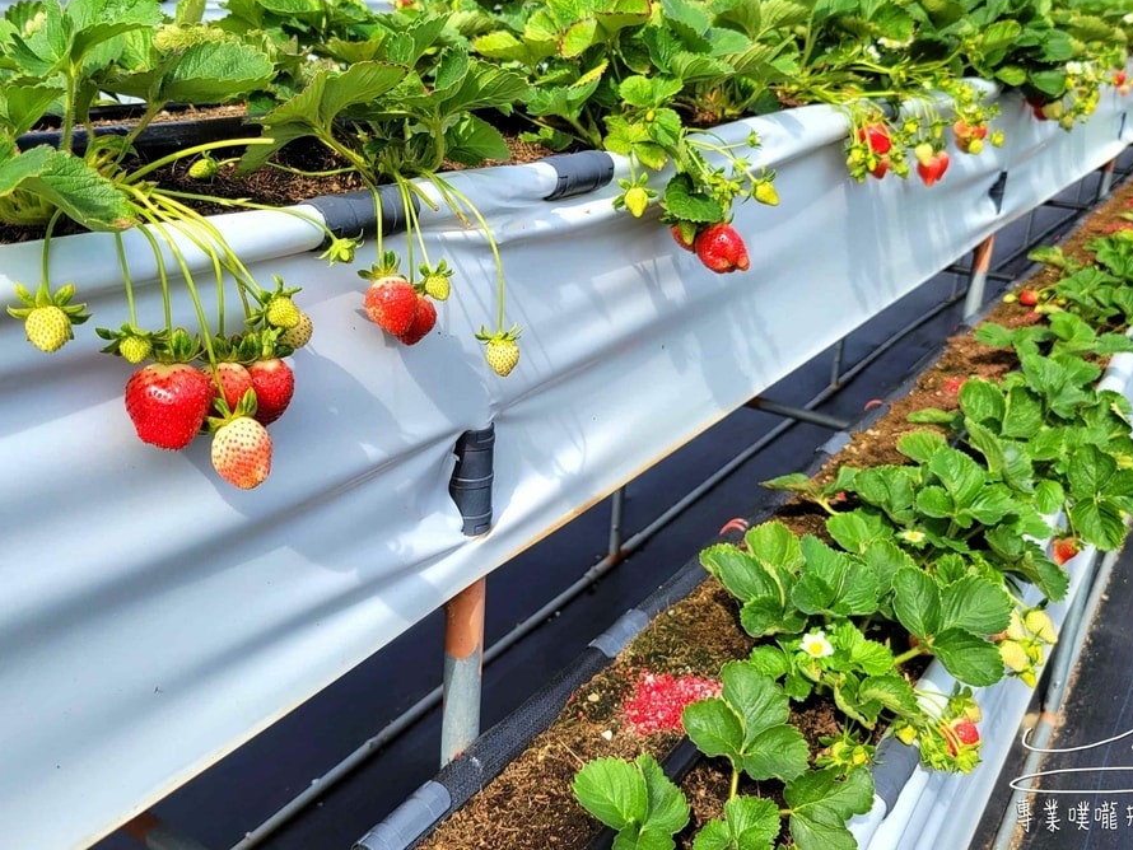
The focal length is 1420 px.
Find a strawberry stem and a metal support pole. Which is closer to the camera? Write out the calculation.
Strawberry stem: pixel (189, 153), depth ≈ 75.5 cm
Metal support pole: pixel (462, 669), depth ≈ 102.4 cm
Comparison: 75.5 < 102.4
Answer: strawberry stem
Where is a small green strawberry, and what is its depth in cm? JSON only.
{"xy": [49, 314], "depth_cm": 60.7}
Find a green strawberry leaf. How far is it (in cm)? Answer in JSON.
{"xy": [214, 73], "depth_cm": 71.5}
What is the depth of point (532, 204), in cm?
91.3
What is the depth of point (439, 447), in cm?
88.4
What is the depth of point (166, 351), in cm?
66.1
